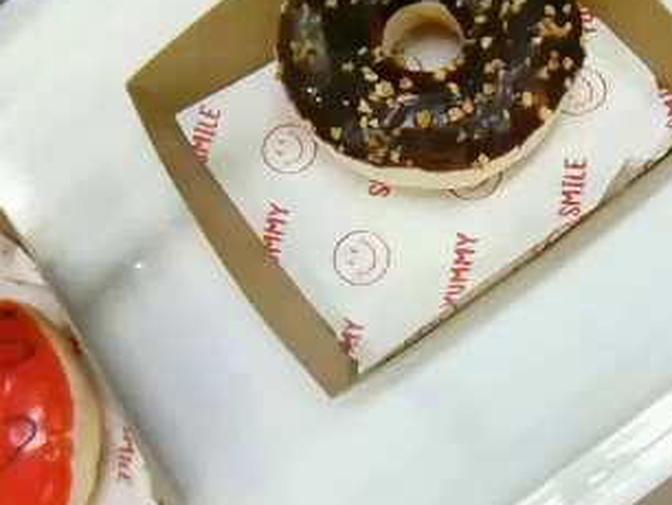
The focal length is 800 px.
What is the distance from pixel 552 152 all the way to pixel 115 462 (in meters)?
0.172

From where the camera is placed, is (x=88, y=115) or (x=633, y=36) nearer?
(x=633, y=36)

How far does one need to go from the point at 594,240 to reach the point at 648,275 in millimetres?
20

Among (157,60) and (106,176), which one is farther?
(106,176)

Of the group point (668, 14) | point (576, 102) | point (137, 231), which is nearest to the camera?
point (668, 14)

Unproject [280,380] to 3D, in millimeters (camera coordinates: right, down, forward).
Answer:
(-18, 40, 249)

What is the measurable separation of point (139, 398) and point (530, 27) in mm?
173

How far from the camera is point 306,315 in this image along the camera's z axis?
9.33 inches

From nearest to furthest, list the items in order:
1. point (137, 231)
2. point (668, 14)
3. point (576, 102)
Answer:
point (668, 14), point (576, 102), point (137, 231)

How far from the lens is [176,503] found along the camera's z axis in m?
0.234

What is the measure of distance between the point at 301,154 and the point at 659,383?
134 millimetres

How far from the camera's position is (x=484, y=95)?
0.717 ft

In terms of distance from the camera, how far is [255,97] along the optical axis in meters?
0.267

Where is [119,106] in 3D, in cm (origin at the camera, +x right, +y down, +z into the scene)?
(-8.2, -5.6, 29.2)

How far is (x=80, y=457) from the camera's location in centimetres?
23.6

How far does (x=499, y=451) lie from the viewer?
225 mm

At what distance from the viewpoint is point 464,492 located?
0.225 metres

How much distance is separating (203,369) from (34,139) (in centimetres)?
12.2

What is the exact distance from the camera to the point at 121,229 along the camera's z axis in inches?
10.97

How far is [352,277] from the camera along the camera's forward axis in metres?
0.248

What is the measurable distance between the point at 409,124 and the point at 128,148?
0.116m

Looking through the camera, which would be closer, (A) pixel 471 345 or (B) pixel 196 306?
(A) pixel 471 345

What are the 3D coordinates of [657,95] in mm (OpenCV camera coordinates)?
(99, -51, 233)
